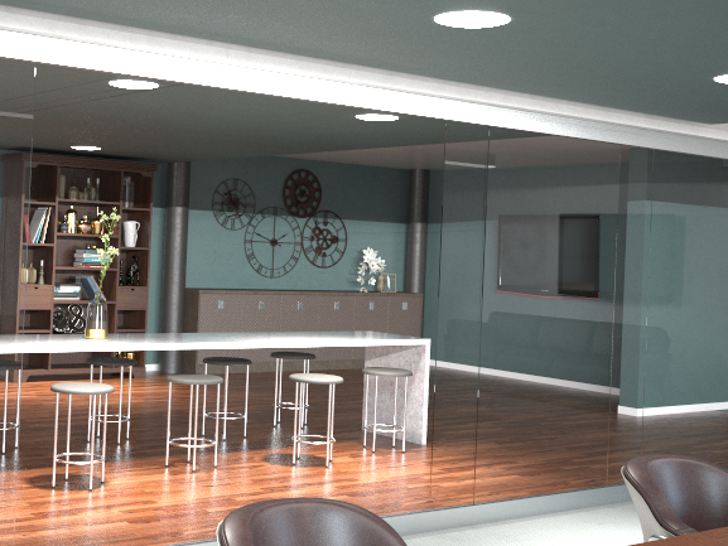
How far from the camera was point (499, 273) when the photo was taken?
542cm

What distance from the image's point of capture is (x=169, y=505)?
211 inches

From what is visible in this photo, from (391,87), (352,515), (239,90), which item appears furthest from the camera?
(391,87)

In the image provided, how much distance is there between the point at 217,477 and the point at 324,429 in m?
1.91

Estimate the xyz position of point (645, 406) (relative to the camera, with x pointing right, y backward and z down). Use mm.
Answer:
(1500, -6207, 715)

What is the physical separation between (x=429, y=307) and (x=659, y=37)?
29.9ft

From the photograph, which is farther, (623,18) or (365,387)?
(365,387)

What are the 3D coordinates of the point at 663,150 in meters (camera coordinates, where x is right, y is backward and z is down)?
(1.61, -6.22, -0.67)

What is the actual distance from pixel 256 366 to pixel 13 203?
7.46 metres

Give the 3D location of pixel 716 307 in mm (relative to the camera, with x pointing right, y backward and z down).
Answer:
(1991, -6602, 190)

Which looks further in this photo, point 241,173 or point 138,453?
point 241,173

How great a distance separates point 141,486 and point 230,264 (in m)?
5.82

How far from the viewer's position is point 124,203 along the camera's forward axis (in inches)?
399

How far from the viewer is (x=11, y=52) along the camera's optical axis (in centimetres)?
376

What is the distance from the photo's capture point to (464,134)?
5.25 m

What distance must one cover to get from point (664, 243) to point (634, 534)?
1.67 meters

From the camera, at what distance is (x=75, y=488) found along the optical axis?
557 centimetres

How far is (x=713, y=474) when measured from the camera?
3.01m

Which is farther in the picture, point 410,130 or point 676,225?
point 410,130

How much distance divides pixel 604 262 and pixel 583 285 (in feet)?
0.67

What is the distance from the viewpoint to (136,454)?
6.56 m

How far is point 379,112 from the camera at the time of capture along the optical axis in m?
6.23

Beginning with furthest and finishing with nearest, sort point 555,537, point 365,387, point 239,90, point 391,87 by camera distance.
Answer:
point 365,387 → point 555,537 → point 391,87 → point 239,90
